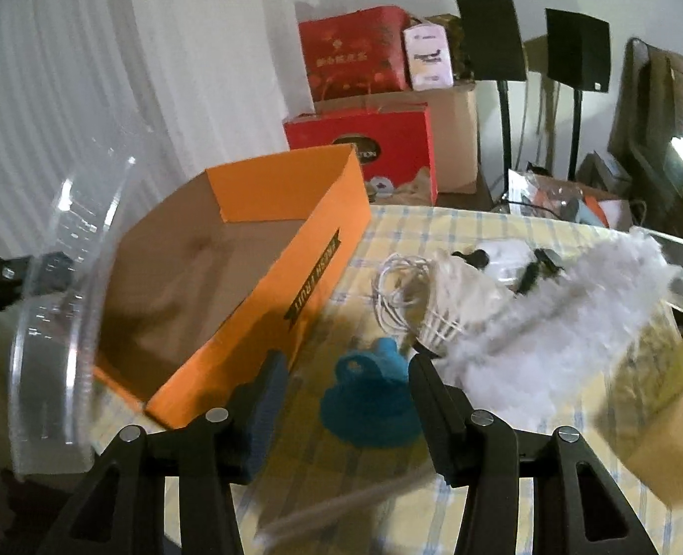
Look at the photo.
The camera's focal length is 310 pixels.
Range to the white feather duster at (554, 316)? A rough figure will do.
Approx. 130 millimetres.

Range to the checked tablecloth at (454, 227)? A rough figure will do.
Approx. 317 millimetres.

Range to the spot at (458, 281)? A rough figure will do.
Approx. 168 millimetres.

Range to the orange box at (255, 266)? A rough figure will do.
Approx. 335 millimetres.

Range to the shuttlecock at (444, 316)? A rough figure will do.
Approx. 178 millimetres.

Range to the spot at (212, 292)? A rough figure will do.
Approx. 321 millimetres.

